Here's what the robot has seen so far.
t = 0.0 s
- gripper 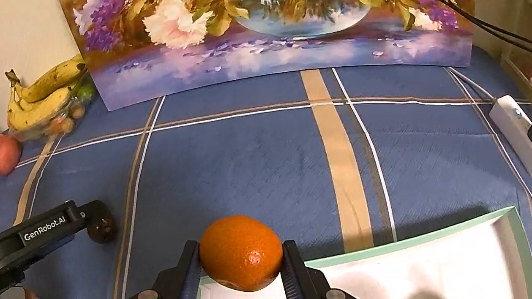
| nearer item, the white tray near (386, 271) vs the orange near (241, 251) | the orange |
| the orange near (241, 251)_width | 36 millimeters |
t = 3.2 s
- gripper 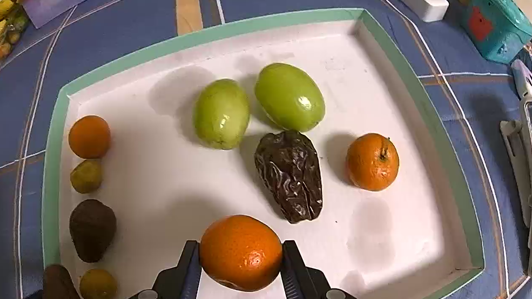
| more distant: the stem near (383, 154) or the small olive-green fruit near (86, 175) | the small olive-green fruit |
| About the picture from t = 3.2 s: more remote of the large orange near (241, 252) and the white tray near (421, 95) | the white tray |
